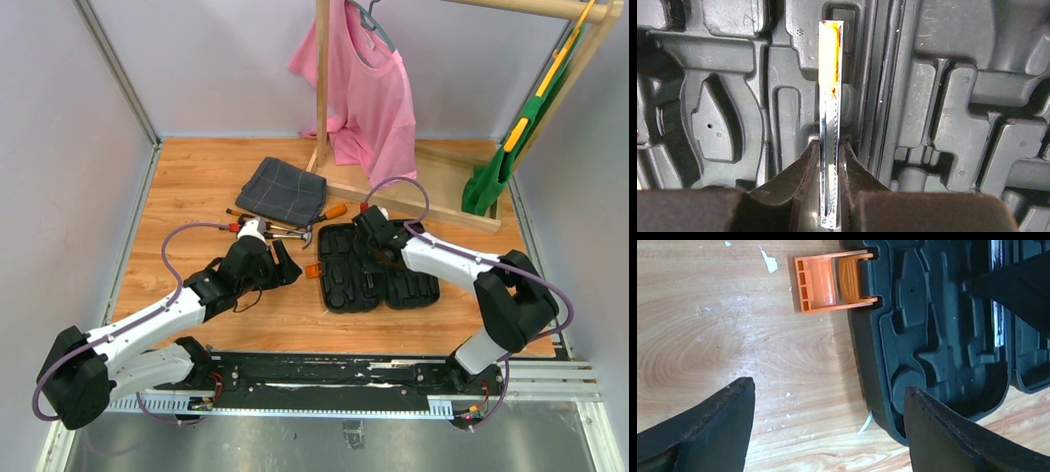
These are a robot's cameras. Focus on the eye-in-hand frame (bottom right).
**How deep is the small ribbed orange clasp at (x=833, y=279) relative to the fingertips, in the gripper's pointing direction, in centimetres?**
~10.8 centimetres

